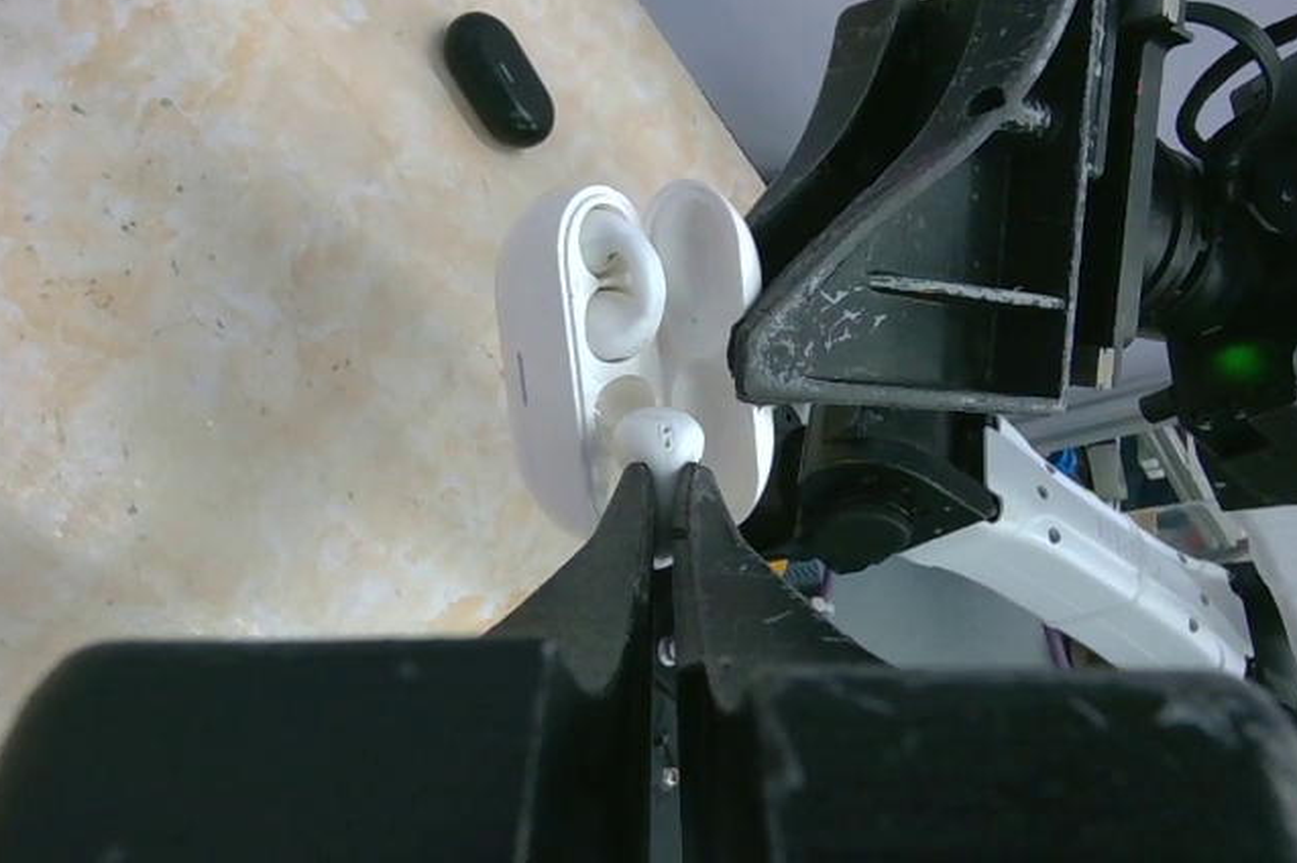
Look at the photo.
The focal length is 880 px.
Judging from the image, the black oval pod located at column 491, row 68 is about 66 millimeters long.
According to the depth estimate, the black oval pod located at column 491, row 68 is 406 millimeters from the camera.
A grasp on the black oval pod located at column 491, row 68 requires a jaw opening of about 36 millimeters.
